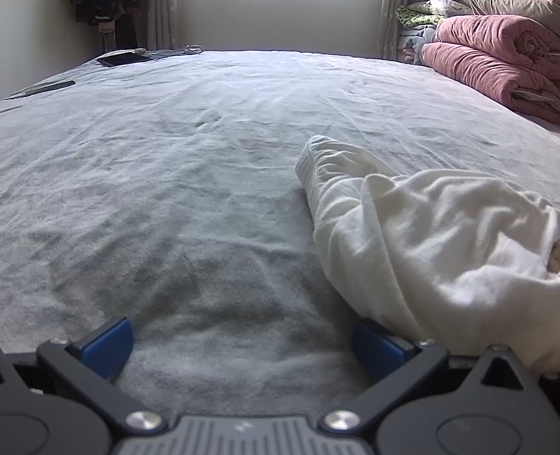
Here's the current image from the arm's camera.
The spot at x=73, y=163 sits 0.282 m from the camera.
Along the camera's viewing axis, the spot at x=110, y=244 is 0.175 m out.
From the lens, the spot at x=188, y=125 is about 0.366 m away.
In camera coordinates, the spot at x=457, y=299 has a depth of 0.111 m.
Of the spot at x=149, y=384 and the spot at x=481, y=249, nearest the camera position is the spot at x=149, y=384.
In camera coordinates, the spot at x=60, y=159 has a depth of 0.293 m.
